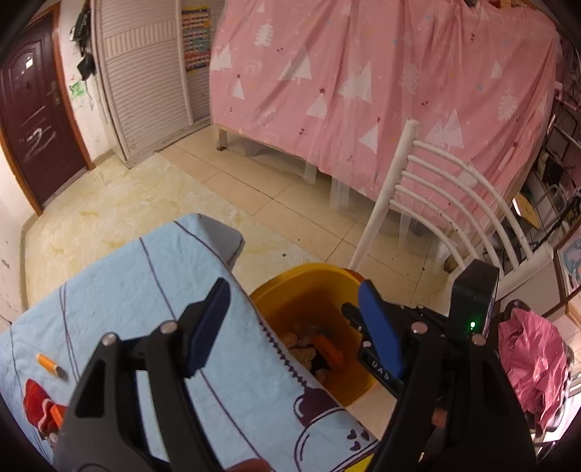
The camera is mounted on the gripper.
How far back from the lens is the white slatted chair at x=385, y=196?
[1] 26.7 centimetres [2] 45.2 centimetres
2
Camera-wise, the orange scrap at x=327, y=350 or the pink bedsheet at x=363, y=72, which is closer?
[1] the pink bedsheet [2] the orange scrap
2
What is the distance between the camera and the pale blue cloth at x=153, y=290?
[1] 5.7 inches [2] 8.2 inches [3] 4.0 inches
2
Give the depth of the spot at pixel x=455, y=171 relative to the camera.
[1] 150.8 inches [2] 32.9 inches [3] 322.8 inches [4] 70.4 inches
2
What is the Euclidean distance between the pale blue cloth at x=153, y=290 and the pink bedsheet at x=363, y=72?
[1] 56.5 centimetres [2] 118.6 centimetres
2
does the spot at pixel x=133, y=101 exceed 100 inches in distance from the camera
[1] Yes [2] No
2
